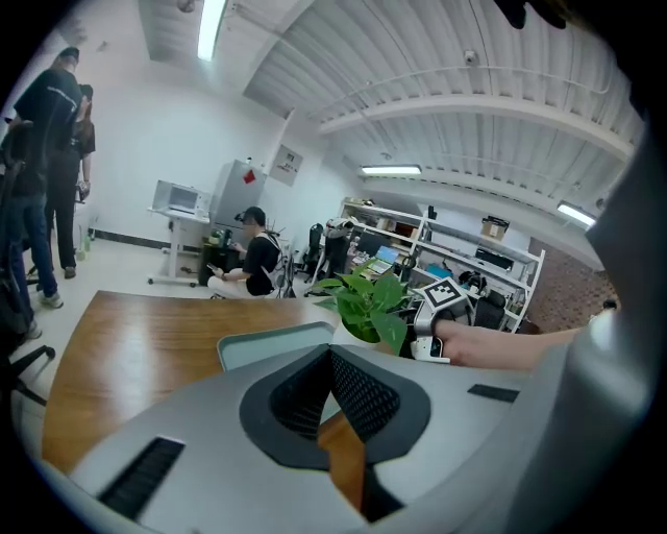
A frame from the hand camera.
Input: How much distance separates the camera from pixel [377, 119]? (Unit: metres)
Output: 1.70
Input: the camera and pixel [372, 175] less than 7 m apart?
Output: Yes
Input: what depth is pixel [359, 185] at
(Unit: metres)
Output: 3.97
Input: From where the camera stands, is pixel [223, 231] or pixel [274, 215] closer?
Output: pixel [223, 231]
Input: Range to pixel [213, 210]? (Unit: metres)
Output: 1.80
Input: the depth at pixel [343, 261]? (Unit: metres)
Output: 2.00
